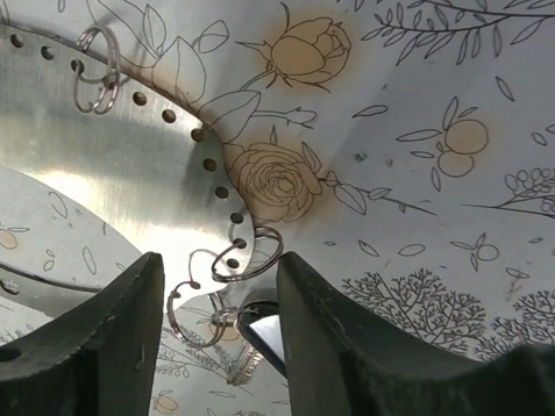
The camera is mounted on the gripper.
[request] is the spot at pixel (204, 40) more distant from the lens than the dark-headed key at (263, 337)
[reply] no
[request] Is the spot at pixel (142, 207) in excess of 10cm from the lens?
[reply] yes
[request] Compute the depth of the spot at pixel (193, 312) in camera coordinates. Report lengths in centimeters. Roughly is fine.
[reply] 18cm
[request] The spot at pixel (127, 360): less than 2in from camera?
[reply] no
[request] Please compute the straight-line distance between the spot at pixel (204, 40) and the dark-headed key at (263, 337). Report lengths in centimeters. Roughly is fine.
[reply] 10cm
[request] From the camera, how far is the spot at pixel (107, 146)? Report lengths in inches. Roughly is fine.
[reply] 6in
